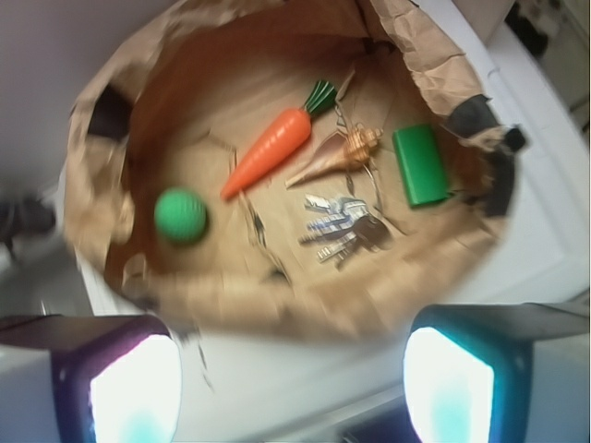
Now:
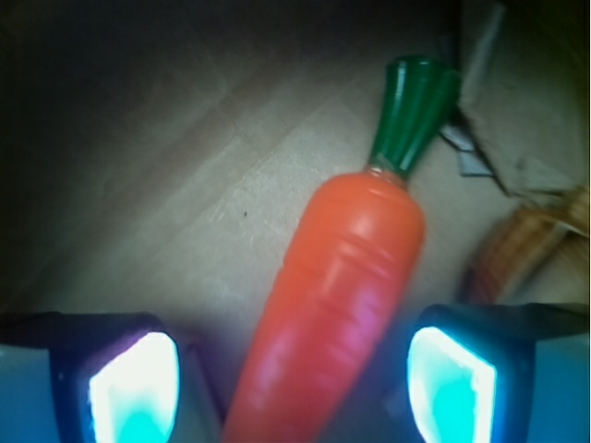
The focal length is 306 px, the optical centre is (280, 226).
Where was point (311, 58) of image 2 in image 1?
[301, 71]
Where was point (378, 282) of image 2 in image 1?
[288, 136]
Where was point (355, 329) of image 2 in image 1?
[279, 144]
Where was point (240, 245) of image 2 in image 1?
[258, 125]
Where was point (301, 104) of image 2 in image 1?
[293, 86]
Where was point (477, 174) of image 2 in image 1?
[340, 125]
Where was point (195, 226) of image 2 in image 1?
[246, 115]
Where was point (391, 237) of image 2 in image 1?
[297, 126]
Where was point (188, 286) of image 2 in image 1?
[238, 133]
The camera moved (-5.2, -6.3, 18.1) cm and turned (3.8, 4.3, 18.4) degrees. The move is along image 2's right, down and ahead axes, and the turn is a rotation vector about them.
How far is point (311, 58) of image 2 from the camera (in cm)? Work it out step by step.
In image 1: (301, 71)
Lens distortion: small
With the camera's turn undone = (301, 71) rotated by (-3.8, -4.3, -18.4) degrees = (233, 100)
Parallax in x = 233 - 311 = -78 px
Pixels from centre = 233 - 280 = -47 px
Depth = (focal length * move right - pixels from centre * move ahead) / parallax = (306 * (-5.2) - (-47) * 18.1) / (-78) = (-1591.2 - (-850.7)) / (-78) = -740.5 / (-78) = 9.5 cm
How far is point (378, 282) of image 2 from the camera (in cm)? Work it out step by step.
In image 1: (288, 136)
Lens distortion: small
With the camera's turn undone = (288, 136) rotated by (-3.8, -4.3, -18.4) degrees = (240, 163)
Parallax in x = 240 - 378 = -138 px
Pixels from centre = 240 - 280 = -40 px
Depth = (focal length * move right - pixels from centre * move ahead) / parallax = (306 * (-5.2) - (-40) * 18.1) / (-138) = (-1591.2 - (-724)) / (-138) = -867.2 / (-138) = 6.3 cm
